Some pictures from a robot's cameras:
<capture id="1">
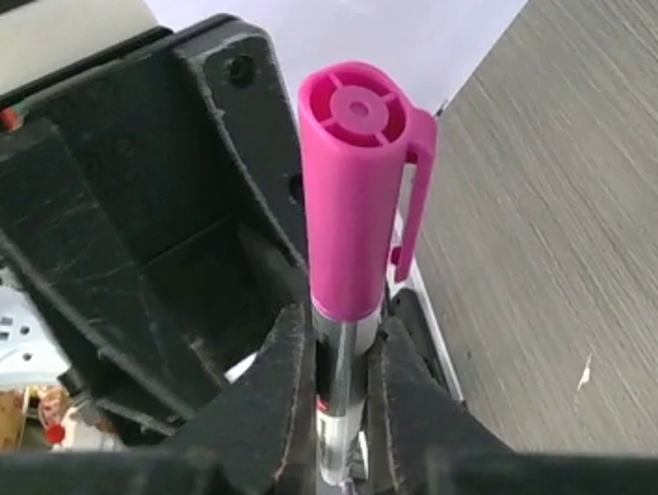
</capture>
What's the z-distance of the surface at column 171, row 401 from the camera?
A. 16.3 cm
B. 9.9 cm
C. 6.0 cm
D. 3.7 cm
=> A
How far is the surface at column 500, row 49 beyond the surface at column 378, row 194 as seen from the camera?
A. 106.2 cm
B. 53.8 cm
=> B
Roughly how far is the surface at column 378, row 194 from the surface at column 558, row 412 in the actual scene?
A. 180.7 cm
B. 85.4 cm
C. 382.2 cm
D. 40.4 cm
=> D
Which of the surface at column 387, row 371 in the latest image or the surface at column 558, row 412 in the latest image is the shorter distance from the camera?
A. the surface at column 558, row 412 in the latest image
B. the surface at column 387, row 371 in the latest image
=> B
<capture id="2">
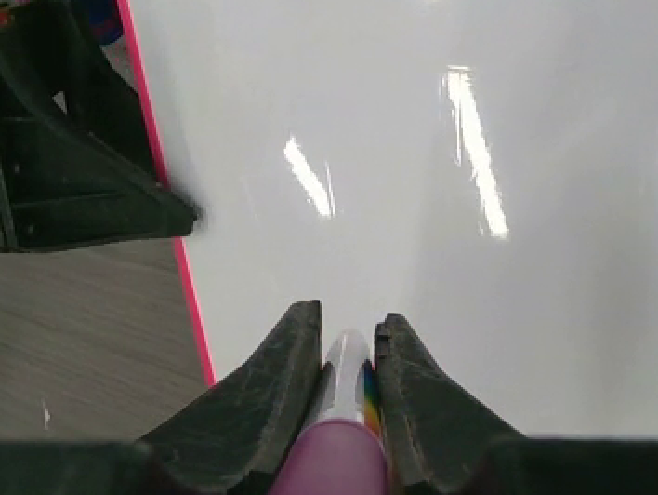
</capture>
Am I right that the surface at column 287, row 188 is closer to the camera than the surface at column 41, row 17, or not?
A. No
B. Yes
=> B
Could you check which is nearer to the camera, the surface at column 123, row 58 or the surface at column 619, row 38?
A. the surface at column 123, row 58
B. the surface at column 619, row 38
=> B
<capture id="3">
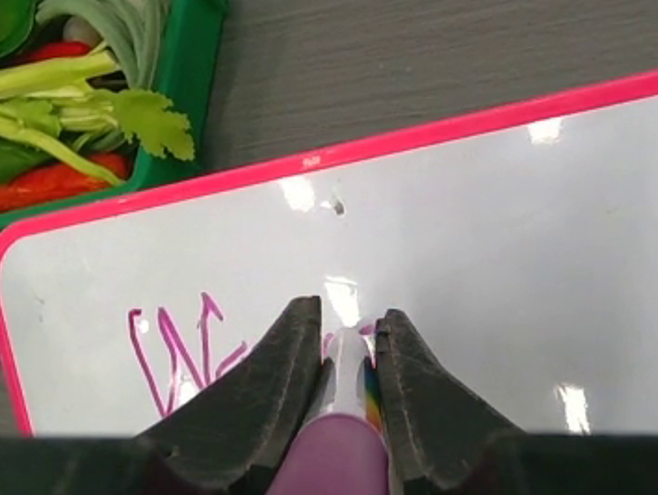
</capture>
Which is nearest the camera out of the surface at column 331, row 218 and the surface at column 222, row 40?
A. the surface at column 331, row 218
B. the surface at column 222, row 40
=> A
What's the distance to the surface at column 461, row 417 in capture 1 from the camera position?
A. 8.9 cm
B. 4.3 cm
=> A
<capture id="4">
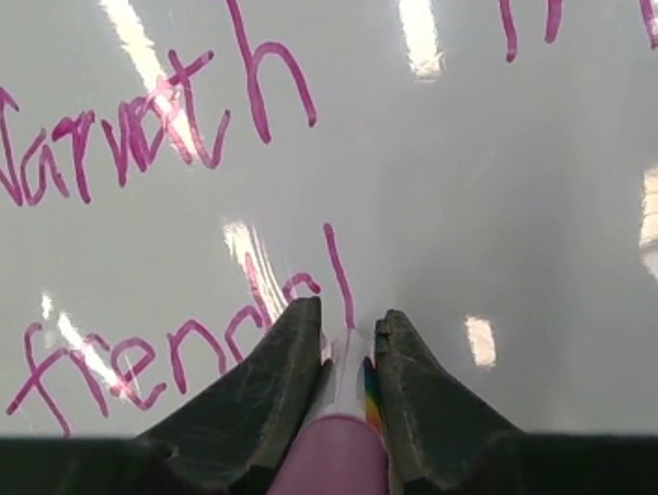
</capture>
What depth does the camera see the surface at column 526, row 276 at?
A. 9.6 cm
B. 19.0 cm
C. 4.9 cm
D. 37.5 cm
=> B
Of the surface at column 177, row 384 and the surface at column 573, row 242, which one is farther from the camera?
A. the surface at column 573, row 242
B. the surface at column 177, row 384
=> B
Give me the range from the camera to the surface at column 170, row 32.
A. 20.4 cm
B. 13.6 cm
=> A
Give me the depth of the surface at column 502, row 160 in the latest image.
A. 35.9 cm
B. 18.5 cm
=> B
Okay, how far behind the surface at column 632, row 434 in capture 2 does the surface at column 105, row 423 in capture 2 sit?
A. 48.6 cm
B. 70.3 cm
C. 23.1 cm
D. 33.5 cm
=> C
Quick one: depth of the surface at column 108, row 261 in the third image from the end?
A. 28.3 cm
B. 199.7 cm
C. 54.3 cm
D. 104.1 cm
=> C
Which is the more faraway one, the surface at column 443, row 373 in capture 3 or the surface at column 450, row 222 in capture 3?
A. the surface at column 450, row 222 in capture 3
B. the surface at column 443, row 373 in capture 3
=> A
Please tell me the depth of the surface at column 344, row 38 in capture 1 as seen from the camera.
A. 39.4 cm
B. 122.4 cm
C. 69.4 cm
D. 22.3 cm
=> C
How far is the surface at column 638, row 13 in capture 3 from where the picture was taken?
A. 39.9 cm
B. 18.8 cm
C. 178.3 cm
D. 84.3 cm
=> A
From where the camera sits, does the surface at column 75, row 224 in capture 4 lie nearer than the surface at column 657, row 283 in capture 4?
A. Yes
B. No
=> B
